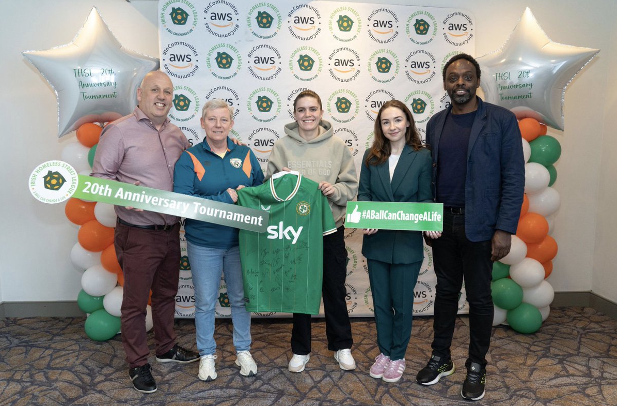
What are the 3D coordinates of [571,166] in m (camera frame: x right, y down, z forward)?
(2.42, -0.34, 3.99)

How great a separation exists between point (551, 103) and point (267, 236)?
240 centimetres

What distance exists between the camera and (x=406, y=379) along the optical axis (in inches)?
106

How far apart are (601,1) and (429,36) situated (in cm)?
163

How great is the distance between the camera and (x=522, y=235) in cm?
343

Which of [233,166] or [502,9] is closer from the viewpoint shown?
[233,166]

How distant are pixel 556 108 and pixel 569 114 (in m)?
0.78

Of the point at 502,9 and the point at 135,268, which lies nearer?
the point at 135,268

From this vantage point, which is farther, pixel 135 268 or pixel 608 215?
pixel 608 215

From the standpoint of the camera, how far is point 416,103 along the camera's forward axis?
373cm

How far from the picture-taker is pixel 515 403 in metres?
2.44

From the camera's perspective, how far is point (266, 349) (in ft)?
10.4

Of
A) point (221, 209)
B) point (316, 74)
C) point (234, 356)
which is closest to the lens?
point (221, 209)

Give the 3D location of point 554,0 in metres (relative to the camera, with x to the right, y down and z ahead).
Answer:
(2.18, -1.80, 3.86)

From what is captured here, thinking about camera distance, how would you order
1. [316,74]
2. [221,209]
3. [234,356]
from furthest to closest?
[316,74], [234,356], [221,209]

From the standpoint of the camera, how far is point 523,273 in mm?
3403

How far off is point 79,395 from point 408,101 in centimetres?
320

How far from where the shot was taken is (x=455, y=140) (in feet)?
7.98

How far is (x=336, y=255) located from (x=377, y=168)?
1.94ft

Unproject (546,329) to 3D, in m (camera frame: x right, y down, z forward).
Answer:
(1.92, 1.02, 3.51)

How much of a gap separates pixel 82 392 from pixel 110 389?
153 mm

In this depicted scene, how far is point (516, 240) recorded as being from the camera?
3.37 metres

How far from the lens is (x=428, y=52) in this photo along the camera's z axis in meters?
3.70
